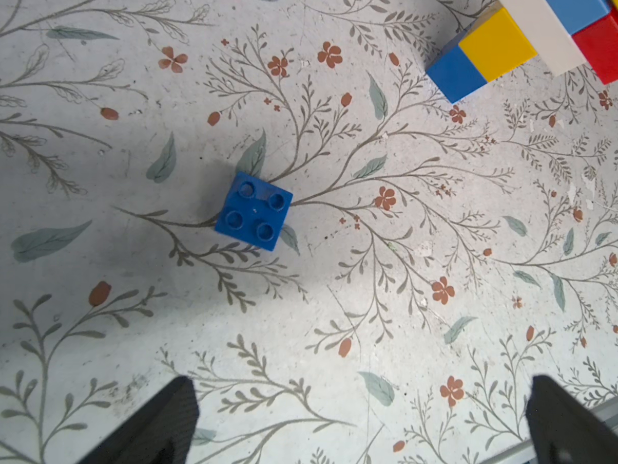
**Question:** you're the gripper. is the loose blue brick @ (255, 211) less than 7 centimetres from your fingertips? Reply YES or NO.
**Answer:** NO

